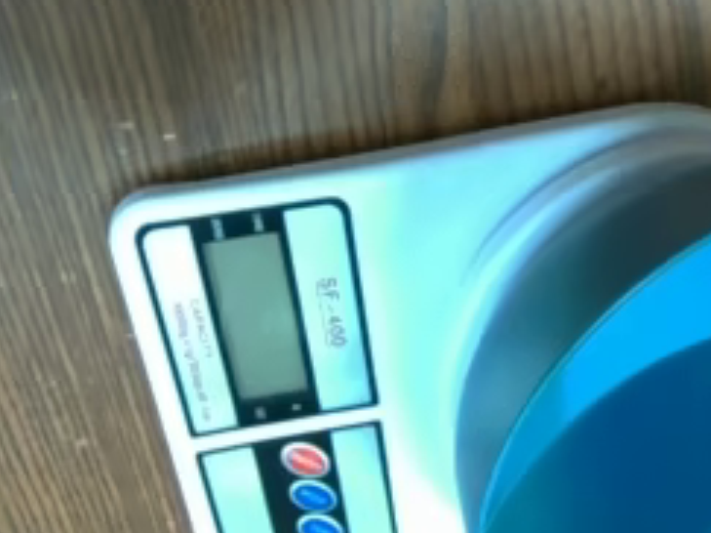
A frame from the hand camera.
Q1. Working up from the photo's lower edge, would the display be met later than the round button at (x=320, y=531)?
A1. yes

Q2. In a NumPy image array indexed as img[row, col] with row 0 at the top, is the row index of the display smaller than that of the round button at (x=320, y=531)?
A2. yes

